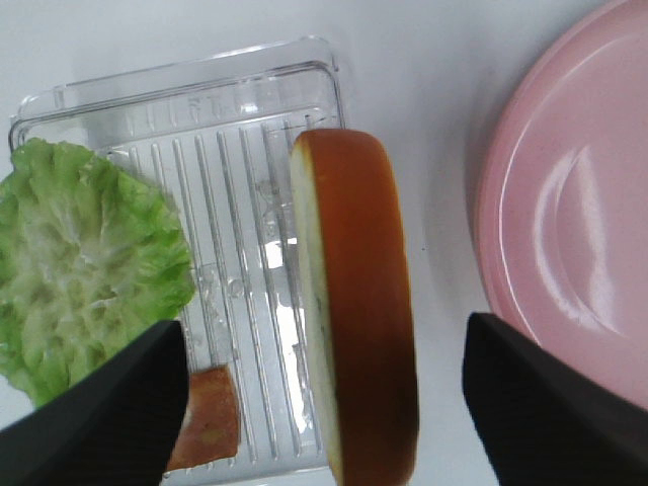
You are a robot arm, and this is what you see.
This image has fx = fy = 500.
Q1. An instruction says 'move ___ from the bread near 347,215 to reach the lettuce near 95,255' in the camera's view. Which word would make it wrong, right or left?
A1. Right

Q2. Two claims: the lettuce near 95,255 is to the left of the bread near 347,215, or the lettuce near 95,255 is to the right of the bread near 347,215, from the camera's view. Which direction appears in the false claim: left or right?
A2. Right

